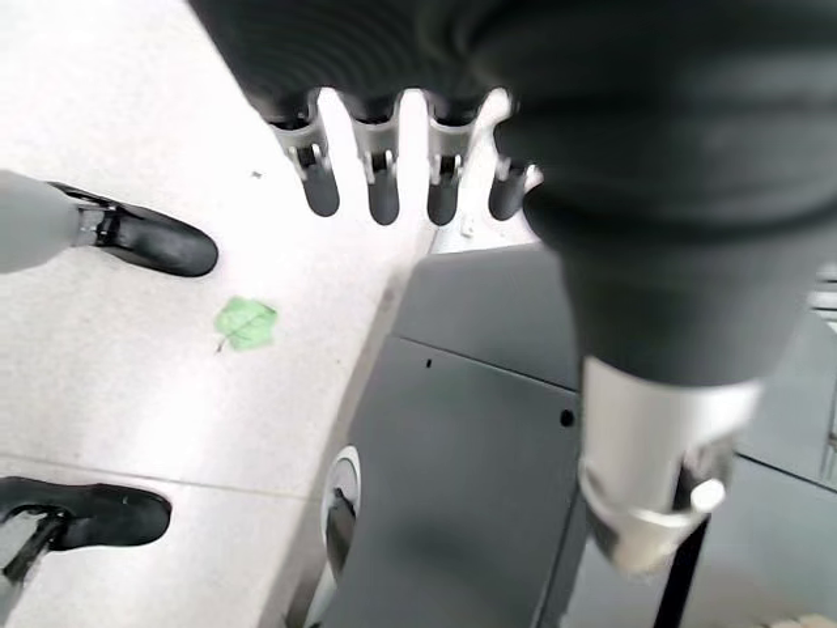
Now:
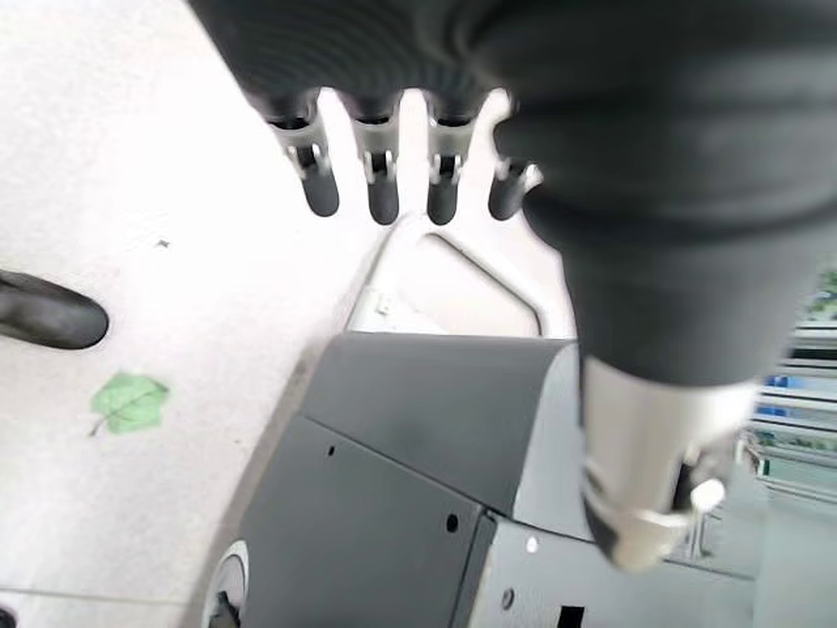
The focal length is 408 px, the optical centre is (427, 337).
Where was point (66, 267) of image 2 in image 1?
[177, 201]
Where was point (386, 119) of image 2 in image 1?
on the gripper
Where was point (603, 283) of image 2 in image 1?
on the gripper
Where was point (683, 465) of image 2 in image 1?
on the gripper
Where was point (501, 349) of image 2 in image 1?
hidden
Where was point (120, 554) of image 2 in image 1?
[251, 454]
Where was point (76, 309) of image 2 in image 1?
[191, 240]
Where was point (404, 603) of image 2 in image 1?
[515, 491]
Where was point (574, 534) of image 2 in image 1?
hidden
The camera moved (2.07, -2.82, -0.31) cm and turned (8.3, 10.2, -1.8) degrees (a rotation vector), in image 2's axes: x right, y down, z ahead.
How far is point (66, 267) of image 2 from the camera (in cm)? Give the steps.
Match in image 1: (177, 201)
Lens distortion: small
With the camera's turn undone = (177, 201) rotated by (-8.3, -10.2, 1.8) degrees = (82, 241)
Disparity in y = 241 - 267 = -26 px
Pixels from centre = 241 - 337 = -96 px
Depth = (focal length · move down - pixels from centre · move ahead) / disparity = (408 · (-2.82) - (-96) · (-0.31)) / (-26) = (-1150.56 - 29.76) / (-26) = -1180.32 / (-26) = 45.4 cm
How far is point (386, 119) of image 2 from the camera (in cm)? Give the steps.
Match in image 1: it moves with the camera, so can't triangulate
Estimated depth ≈ 13.0 cm
